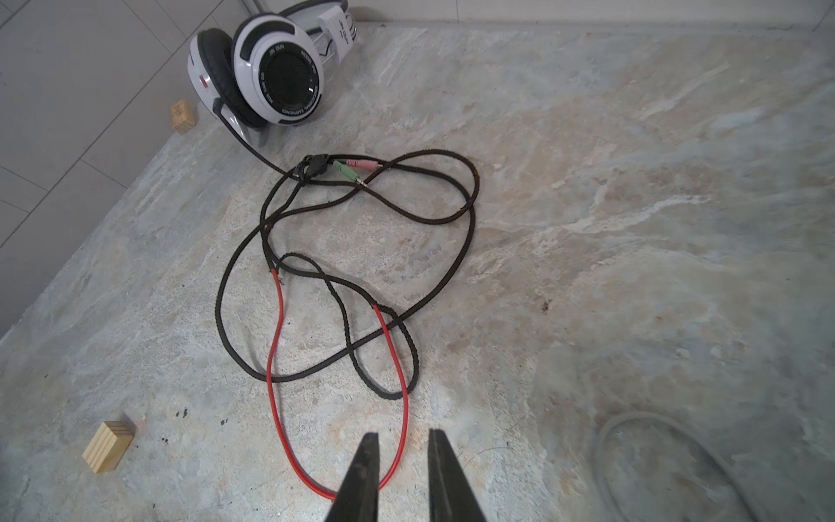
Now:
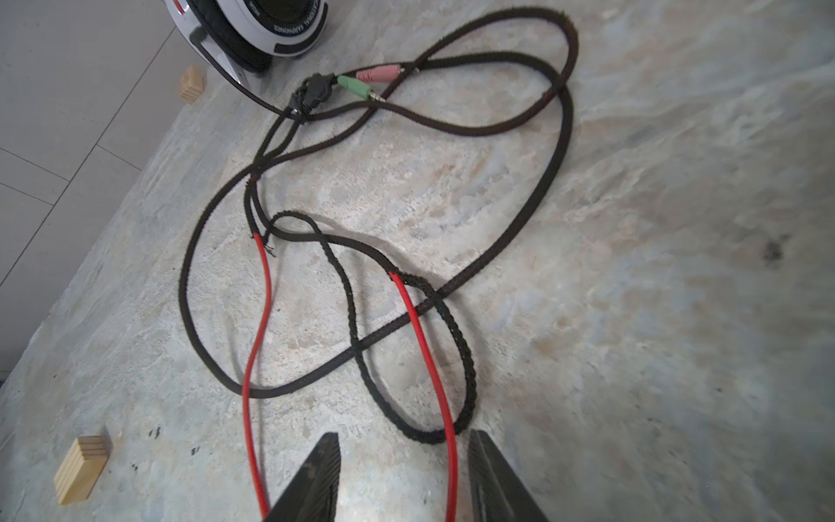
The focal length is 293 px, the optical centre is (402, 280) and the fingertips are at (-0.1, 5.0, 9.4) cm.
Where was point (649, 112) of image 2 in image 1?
[509, 229]
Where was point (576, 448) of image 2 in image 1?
[464, 395]
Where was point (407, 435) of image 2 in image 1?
[380, 396]
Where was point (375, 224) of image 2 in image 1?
[360, 270]
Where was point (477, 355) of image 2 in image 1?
[420, 352]
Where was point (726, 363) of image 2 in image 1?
[524, 354]
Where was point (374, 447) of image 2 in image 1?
[360, 405]
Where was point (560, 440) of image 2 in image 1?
[457, 392]
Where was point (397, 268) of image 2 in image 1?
[376, 301]
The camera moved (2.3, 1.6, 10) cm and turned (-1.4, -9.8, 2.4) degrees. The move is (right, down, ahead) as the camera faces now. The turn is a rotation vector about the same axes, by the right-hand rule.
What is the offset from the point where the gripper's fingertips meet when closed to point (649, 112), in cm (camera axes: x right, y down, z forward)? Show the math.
Same point in image 1: (509, 229)
Lens distortion: small
Corrected for the turn = (509, 229) rotated by (1.4, 9.8, -2.4) degrees = (568, 211)
Parallax in y = 211 - 112 = 99 px
Pixels from centre = 211 - 280 = -69 px
Depth = (focal length · move down - pixels from centre · move ahead) / parallax = (293 · 1.6 - (-69) · 10) / 99 = (468.8 - (-690)) / 99 = 1158.8 / 99 = 11.7 cm
Right of the camera ≈ 9.9 cm
Down from the camera ≈ -6.3 cm
From the fingertips = (right, down, depth) - fingertips = (9.9, -6.3, 11.7) - (-0.1, 5.0, 9.4) = (10.0, -11.3, 2.3) cm
Would the fingertips close on that exact spot? no
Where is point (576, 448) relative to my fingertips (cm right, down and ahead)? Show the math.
Same point in image 1: (464, 395)
Lens distortion: small, but non-square pixels can throw off triangulation
Depth by eye ≈ 9.7 cm
Right of the camera ≈ 5.8 cm
Down from the camera ≈ 5.2 cm
From the fingertips = (right, down, depth) - fingertips = (5.8, 5.2, 9.7) - (-0.1, 5.0, 9.4) = (5.9, 0.2, 0.3) cm
Would the fingertips close on that exact spot? no
